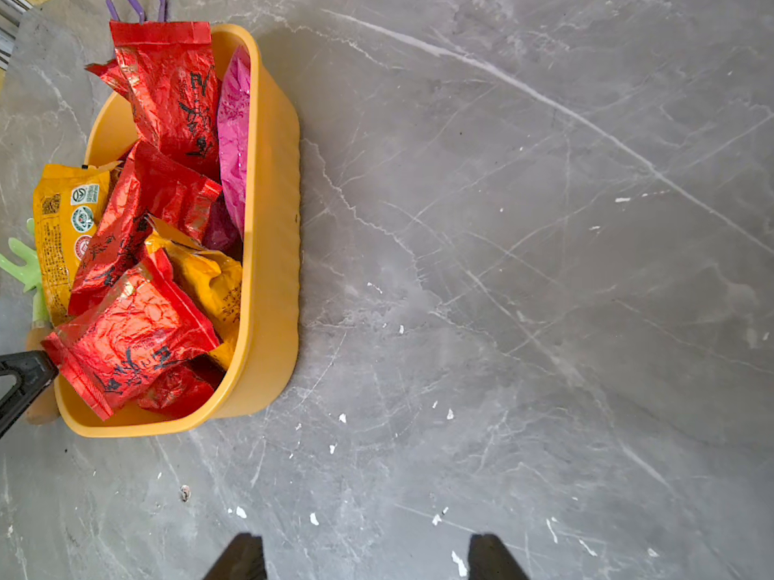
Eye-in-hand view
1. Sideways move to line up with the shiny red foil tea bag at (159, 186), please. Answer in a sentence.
The left/right displacement of the shiny red foil tea bag at (159, 186) relative to the tool tip is 11.5 centimeters left.
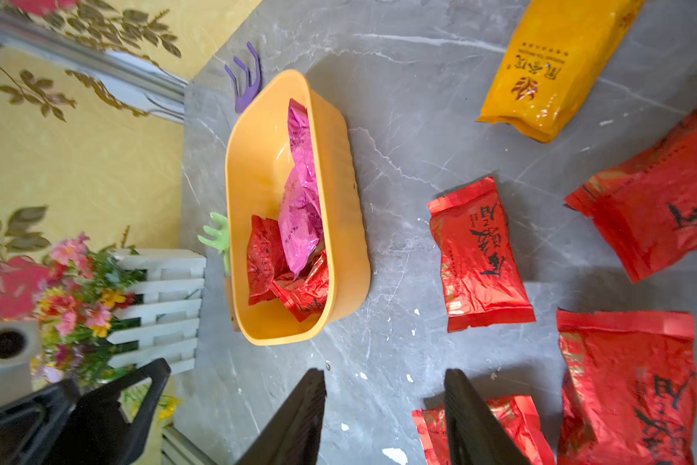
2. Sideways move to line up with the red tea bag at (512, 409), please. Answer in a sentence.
The left/right displacement of the red tea bag at (512, 409) relative to the tool tip is 8.3 centimeters right.
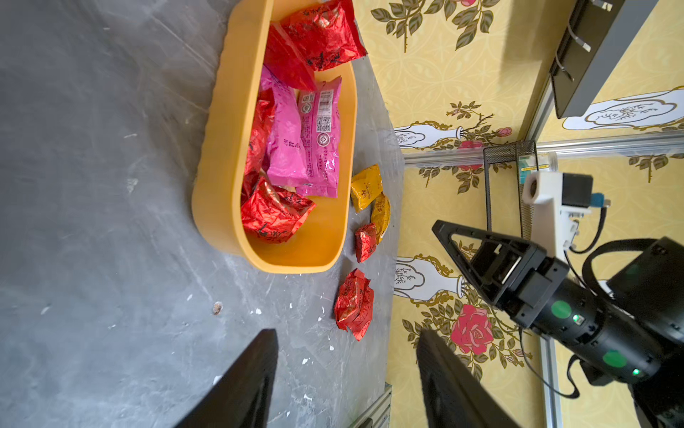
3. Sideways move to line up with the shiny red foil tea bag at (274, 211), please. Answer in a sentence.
The left/right displacement of the shiny red foil tea bag at (274, 211) relative to the tool tip is 6.1 centimeters left.
